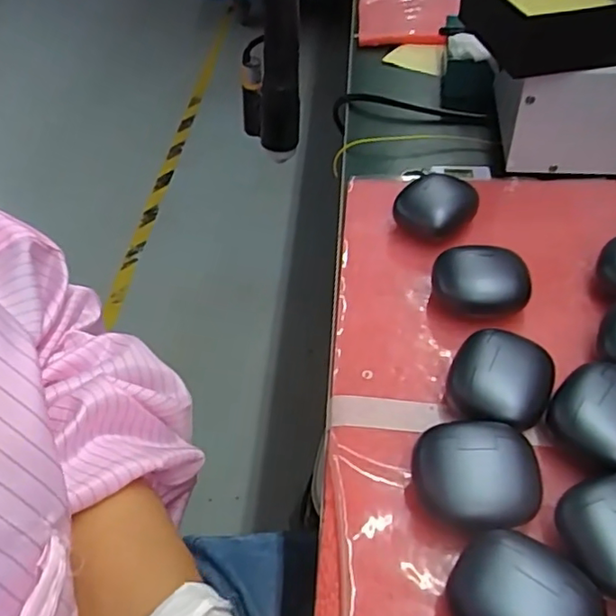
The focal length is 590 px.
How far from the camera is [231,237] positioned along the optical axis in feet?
7.665

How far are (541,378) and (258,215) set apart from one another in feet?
6.735

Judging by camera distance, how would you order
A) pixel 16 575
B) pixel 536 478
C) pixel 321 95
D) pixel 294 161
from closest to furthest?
pixel 16 575 < pixel 536 478 < pixel 321 95 < pixel 294 161

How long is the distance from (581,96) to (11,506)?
1.389 feet

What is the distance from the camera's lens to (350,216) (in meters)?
0.445

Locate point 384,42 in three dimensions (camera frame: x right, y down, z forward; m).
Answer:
(0.085, -0.295, 0.652)

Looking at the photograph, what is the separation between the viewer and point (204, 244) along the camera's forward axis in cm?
235.9

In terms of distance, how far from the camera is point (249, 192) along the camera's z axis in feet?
7.531

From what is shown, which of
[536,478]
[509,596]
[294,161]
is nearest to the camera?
[509,596]

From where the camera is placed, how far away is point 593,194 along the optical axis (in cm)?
44.3

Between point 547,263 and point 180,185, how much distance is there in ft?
7.010

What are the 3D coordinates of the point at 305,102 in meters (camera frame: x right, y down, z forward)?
(-0.008, -0.715, 2.041)

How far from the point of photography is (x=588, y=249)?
399 mm

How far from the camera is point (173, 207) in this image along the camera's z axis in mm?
2364

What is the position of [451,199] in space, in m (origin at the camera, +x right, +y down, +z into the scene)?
(0.099, -0.074, 0.403)

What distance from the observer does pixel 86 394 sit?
228 mm

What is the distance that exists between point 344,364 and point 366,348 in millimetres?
17

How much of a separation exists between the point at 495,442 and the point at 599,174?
278 millimetres

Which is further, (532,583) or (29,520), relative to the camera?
(532,583)

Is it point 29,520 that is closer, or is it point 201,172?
point 29,520

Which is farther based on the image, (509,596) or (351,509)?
(351,509)

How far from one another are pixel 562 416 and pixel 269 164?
6.862 feet

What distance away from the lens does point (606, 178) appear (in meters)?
0.448
